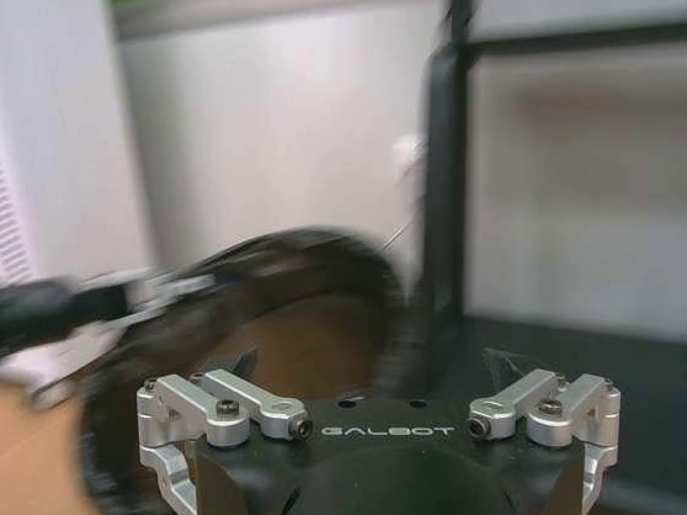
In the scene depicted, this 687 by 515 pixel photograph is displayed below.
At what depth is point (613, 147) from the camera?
765mm

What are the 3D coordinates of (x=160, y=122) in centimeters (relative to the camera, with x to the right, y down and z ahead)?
(-43.0, -31.7, 112.6)

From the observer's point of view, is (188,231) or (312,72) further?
(188,231)

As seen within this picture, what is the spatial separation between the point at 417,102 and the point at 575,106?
10.36 inches

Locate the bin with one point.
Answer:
(282,271)

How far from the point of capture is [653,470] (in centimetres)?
52.5

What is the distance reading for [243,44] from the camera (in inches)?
38.48

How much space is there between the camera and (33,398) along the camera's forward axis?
892mm

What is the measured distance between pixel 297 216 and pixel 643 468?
77.4 centimetres

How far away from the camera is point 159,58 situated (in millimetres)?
1070

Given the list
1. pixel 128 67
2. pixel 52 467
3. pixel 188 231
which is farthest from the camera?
pixel 188 231

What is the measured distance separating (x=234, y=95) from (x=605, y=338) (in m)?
0.85

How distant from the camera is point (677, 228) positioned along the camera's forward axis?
2.516 feet

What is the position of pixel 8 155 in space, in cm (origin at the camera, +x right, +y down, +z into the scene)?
(-52.0, -15.8, 74.3)

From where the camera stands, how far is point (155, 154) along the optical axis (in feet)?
3.69

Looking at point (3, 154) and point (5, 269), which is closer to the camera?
point (3, 154)

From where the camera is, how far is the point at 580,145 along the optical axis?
2.574 feet

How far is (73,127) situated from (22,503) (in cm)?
57.4
